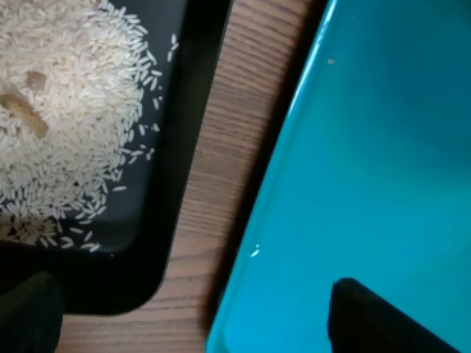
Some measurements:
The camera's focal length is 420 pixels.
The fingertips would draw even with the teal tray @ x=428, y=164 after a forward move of 15.9 centimetres.
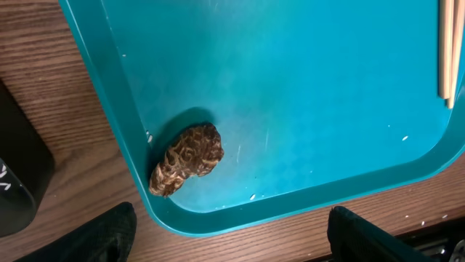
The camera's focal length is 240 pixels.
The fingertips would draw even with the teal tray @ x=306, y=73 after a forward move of 10.9 centimetres.
